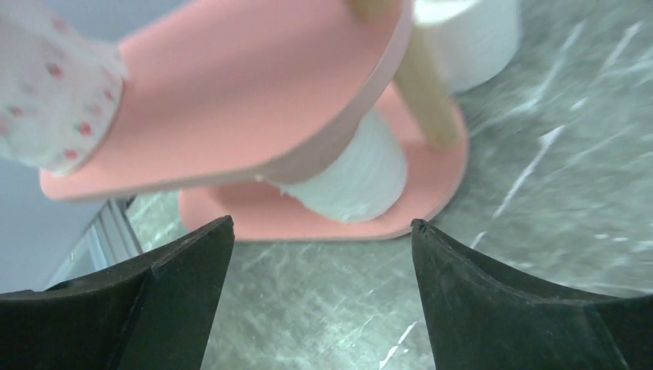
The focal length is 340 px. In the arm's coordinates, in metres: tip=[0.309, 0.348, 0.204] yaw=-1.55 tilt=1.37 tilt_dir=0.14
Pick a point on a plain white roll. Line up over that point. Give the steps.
Plain white roll: at (354, 190)
Where the gripper would land: (434, 288)
Gap right in the image ~ -0.030 m
Gap up in the image ~ 0.064 m
Image right, in the arm's axes = (cos(yaw), sin(yaw)) = (cos(-1.55), sin(-1.55)) = (0.021, -1.000)
Image up, in the arm's axes = (-sin(yaw), cos(yaw)) = (1.000, 0.021)
Move = gap right * image right + gap up * image up = -0.030 * (0.021, -1.000) + 0.064 * (1.000, 0.021) = (0.063, 0.031) m
Target = tip + move = (0.309, 0.348) + (0.063, 0.031) = (0.372, 0.379) m
Length of the move = sqrt(0.063**2 + 0.031**2) = 0.070 m
Lined up already (within 0.02 m)? 0.070 >= 0.02, so no
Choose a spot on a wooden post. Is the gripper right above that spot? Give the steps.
Wooden post: at (418, 81)
Where the gripper would land: (434, 288)
Gap right in the image ~ 0.039 m (measured parallel to the ground, though from here the point appears left of the landing spot)
Gap up in the image ~ 0.113 m
Image right, in the arm's axes = (cos(yaw), sin(yaw)) = (cos(-1.55), sin(-1.55)) = (0.021, -1.000)
Image up, in the arm's axes = (-sin(yaw), cos(yaw)) = (1.000, 0.021)
Move = gap right * image right + gap up * image up = 0.039 * (0.021, -1.000) + 0.113 * (1.000, 0.021) = (0.114, -0.037) m
Target = tip + move = (0.309, 0.348) + (0.114, -0.037) = (0.423, 0.311) m
Length of the move = sqrt(0.114**2 + (-0.037)**2) = 0.120 m
Lined up (within 0.02 m)? 0.120 >= 0.02, so no
